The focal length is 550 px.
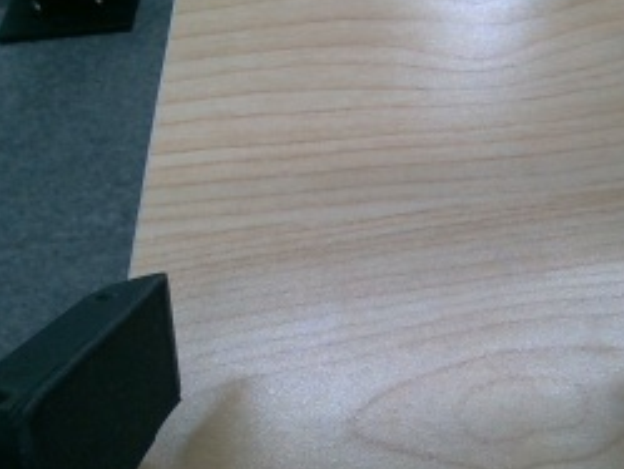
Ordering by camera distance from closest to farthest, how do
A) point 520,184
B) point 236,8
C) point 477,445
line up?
point 477,445, point 520,184, point 236,8

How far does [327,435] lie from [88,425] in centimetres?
4.6

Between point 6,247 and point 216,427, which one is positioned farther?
point 6,247

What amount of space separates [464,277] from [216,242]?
0.057 meters

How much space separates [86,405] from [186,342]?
49 mm

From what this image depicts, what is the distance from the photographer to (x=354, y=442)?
99 millimetres

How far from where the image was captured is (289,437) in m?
0.102

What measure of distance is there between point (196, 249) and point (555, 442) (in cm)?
8.6

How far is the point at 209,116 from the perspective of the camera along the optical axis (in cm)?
15.1

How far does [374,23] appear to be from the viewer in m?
0.161

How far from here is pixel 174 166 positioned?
0.143 meters

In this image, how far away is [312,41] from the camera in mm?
161

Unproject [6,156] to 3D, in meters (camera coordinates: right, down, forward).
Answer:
(-0.576, -0.146, 1.121)

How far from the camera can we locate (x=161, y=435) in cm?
10.6

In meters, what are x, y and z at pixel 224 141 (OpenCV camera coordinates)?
(-0.022, -0.024, 0.145)

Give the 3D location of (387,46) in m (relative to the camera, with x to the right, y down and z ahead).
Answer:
(0.022, -0.053, 0.155)

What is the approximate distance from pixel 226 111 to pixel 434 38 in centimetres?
6.2

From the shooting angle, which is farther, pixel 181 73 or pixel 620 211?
pixel 181 73

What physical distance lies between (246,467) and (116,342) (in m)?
0.041

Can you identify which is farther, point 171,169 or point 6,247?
point 6,247

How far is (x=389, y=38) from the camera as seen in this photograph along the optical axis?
15.6cm

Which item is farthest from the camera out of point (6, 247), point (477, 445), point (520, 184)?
point (6, 247)

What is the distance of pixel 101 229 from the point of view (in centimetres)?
97.4
